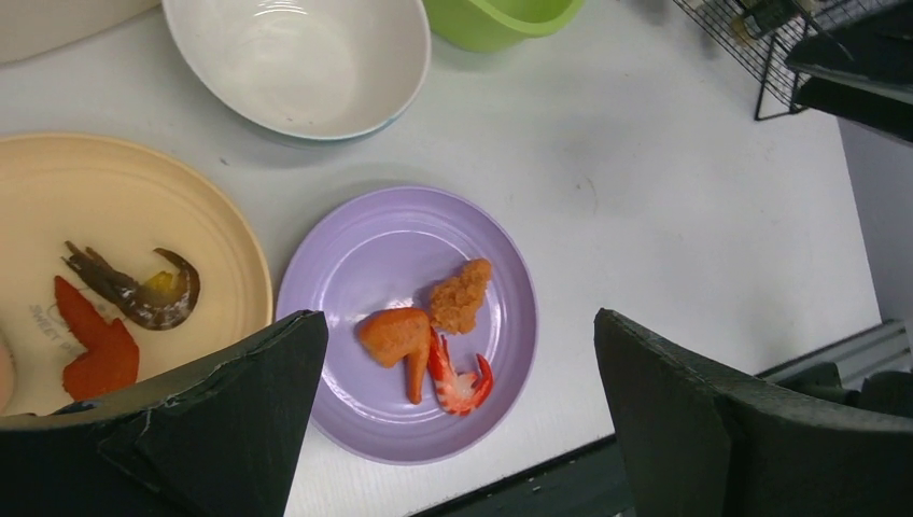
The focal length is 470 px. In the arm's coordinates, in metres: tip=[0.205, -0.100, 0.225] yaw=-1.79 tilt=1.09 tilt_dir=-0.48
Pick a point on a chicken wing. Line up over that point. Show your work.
Chicken wing: at (393, 334)
Going straight down, the gripper lands at: (332, 329)
Gap right in the picture ≈ 0.039 m
Gap up in the picture ≈ -0.003 m
Picture right, in the arm's axes = (cos(yaw), sin(yaw)) = (cos(-1.79), sin(-1.79)) = (-0.217, -0.976)
Picture up, in the arm's axes = (-sin(yaw), cos(yaw)) = (0.976, -0.217)
Move = gap right × picture right + gap up × picture up = 0.039 × (-0.217, -0.976) + (-0.003) × (0.976, -0.217) = (-0.011, -0.037) m
Goal = tip + move = (0.205, -0.100) + (-0.011, -0.037) = (0.194, -0.137) m
Length of the move = √((-0.011)² + (-0.037)²) = 0.039 m
Lined up to begin with (within 0.02 m)? 0.039 ≥ 0.02, so no
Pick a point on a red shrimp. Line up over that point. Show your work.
Red shrimp: at (458, 377)
Going straight down, the gripper lands at: (332, 329)
Gap right in the picture ≈ 0.094 m
Gap up in the picture ≈ -0.035 m
Picture right, in the arm's axes = (cos(yaw), sin(yaw)) = (cos(-1.79), sin(-1.79)) = (-0.217, -0.976)
Picture up, in the arm's axes = (-sin(yaw), cos(yaw)) = (0.976, -0.217)
Move = gap right × picture right + gap up × picture up = 0.094 × (-0.217, -0.976) + (-0.035) × (0.976, -0.217) = (-0.055, -0.084) m
Goal = tip + move = (0.205, -0.100) + (-0.055, -0.084) = (0.150, -0.184) m
Length of the move = √((-0.055)² + (-0.084)²) = 0.100 m
Lined up to begin with (within 0.02 m)? 0.100 ≥ 0.02, so no
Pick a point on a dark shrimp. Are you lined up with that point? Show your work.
Dark shrimp: at (145, 293)
Going straight down, the gripper lands at: (332, 329)
Gap right in the picture ≈ -0.113 m
Gap up in the picture ≈ 0.021 m
Picture right, in the arm's axes = (cos(yaw), sin(yaw)) = (cos(-1.79), sin(-1.79)) = (-0.217, -0.976)
Picture up, in the arm's axes = (-sin(yaw), cos(yaw)) = (0.976, -0.217)
Move = gap right × picture right + gap up × picture up = -0.113 × (-0.217, -0.976) + 0.021 × (0.976, -0.217) = (0.045, 0.106) m
Goal = tip + move = (0.205, -0.100) + (0.045, 0.106) = (0.250, 0.006) m
Length of the move = √(0.045² + 0.106²) = 0.115 m
Lined up (within 0.02 m)? 0.115 ≥ 0.02, so no
